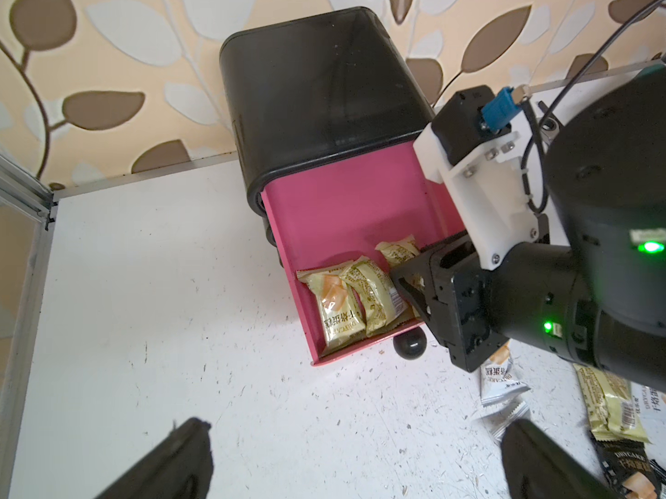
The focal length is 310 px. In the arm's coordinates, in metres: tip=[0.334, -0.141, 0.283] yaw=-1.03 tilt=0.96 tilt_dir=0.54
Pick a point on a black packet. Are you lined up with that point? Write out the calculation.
Black packet: at (625, 457)
Spot straight below the gripper: (357, 435)
Offset right in the image ≈ 0.273 m
Offset up in the image ≈ -0.019 m
Image right, in the arm's axes = (cos(yaw), sin(yaw)) = (cos(-1.03), sin(-1.03)) = (0.515, -0.857)
Image up, in the arm's axes = (-sin(yaw), cos(yaw)) = (0.857, 0.515)
Move = offset right × image right + offset up × image up = 0.273 × (0.515, -0.857) + (-0.019) × (0.857, 0.515) = (0.124, -0.244) m
New position = tip + move = (0.334, -0.141) + (0.124, -0.244) = (0.458, -0.385) m
Distance to move = √(0.124² + (-0.244)²) = 0.274 m
Lined up (within 0.02 m)? 0.274 ≥ 0.02, so no
